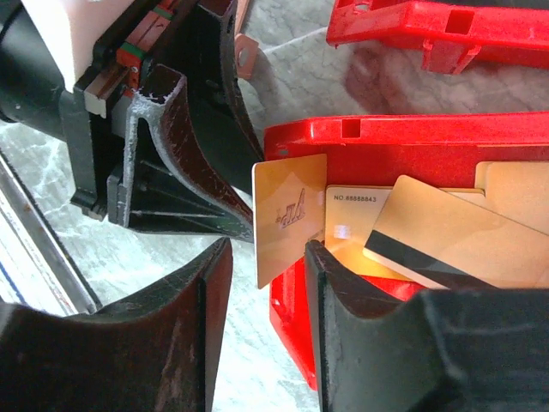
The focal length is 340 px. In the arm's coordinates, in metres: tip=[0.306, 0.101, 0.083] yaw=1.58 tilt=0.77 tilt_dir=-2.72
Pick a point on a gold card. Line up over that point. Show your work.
Gold card: pixel (288, 184)
Where the gripper would land: (291, 228)
Gap right in the image ≈ -0.001 m
Gap up in the image ≈ 0.022 m
Image right, in the arm's axes = (cos(yaw), sin(yaw)) = (cos(1.58), sin(1.58)) = (-0.009, 1.000)
Image up, in the arm's axes = (-sin(yaw), cos(yaw)) = (-1.000, -0.009)
Move = gap right · image right + gap up · image up = -0.001 · (-0.009, 1.000) + 0.022 · (-1.000, -0.009) = (-0.022, -0.001) m
New position = tip + move = (0.306, 0.101) + (-0.022, -0.001) = (0.284, 0.100) m
Length of the move = √((-0.022)² + (-0.001)²) = 0.022 m
Lined up before moving (within 0.02 m)? 0.022 ≥ 0.02, so no
